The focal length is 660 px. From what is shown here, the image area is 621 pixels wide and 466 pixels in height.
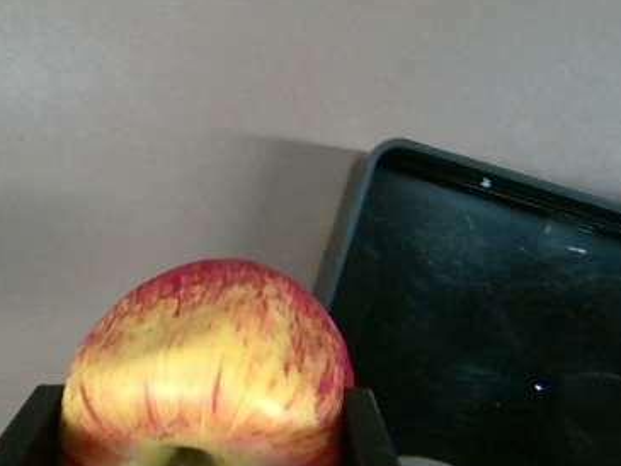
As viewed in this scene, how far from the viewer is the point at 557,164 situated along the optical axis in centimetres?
40.6

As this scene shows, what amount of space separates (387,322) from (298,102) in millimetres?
144

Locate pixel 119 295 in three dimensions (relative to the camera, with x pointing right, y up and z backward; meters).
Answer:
(-0.118, -0.038, -0.402)

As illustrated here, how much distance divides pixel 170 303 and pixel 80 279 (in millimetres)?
274

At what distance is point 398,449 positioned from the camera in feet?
1.41

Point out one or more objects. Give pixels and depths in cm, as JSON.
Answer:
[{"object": "apple", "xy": [205, 446], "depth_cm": 13.4}, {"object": "box floor", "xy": [546, 361], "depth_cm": 42.4}]

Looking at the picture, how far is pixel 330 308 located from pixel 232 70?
156mm

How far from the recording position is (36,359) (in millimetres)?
406

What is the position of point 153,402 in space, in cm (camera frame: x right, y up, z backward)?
(-3.1, -3.4, -13.1)

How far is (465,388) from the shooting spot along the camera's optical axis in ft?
1.39

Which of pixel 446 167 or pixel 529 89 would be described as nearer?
pixel 446 167

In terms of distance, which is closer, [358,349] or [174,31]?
[174,31]

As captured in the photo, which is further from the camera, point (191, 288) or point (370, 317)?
point (370, 317)

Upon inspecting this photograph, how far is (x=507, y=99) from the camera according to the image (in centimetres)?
39.8

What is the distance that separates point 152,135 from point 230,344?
276 millimetres

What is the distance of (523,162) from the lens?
1.326 ft

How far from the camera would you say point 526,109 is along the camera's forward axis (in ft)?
1.31

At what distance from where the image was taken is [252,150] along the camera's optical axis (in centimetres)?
39.3
